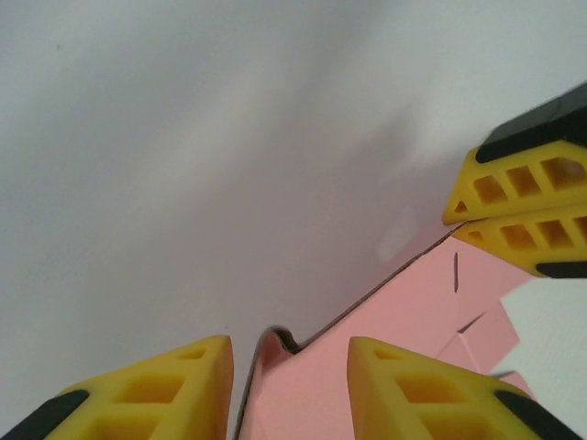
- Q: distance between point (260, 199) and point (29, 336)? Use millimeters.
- 159 millimeters
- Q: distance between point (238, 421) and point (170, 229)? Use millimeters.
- 126 millimeters
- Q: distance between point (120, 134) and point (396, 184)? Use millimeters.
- 194 millimeters
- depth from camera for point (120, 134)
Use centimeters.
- 23.2 centimeters
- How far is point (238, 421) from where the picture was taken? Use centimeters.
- 21.9 centimeters
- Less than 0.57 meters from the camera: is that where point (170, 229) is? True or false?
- true
